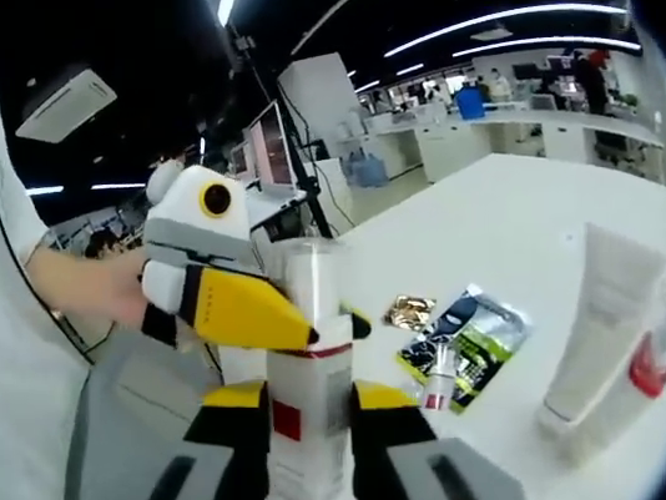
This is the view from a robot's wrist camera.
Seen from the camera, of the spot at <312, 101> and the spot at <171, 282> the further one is the spot at <312, 101>.
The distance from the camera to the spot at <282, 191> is 70 centimeters.
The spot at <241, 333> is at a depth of 8 centimeters.
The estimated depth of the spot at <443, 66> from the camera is 415 centimeters.
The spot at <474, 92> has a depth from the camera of 209 centimeters.
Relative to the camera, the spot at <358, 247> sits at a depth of 58 centimeters.
